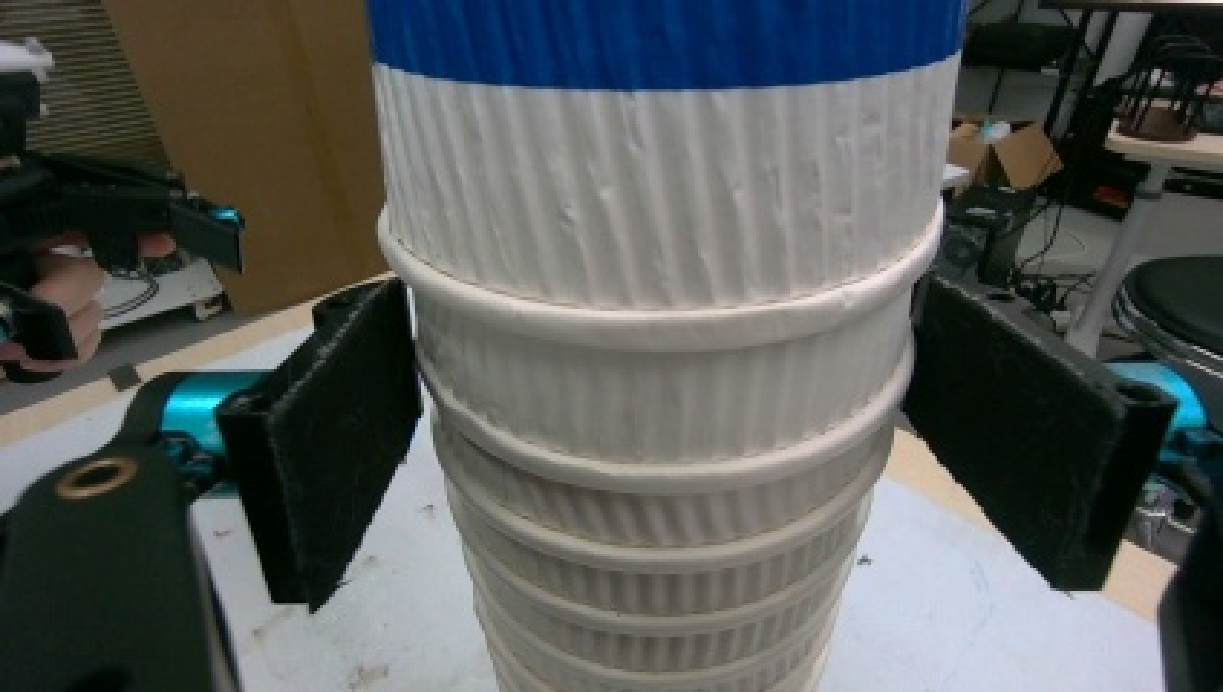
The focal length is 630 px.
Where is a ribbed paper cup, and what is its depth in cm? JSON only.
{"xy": [656, 154], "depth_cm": 5.2}
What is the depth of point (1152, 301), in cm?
81.9
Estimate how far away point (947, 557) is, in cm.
37.7
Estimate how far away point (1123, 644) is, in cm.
32.9
